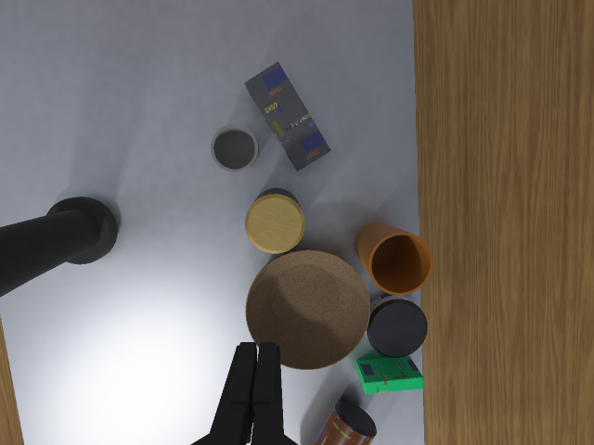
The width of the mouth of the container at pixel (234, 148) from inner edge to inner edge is 2 inches.
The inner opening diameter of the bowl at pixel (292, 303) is 6 inches.
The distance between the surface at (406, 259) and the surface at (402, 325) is 4 inches.
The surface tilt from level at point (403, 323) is 0°.
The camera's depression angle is 82°.
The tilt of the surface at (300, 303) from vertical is 90°.
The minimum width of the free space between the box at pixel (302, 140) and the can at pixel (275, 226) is 1 inch.
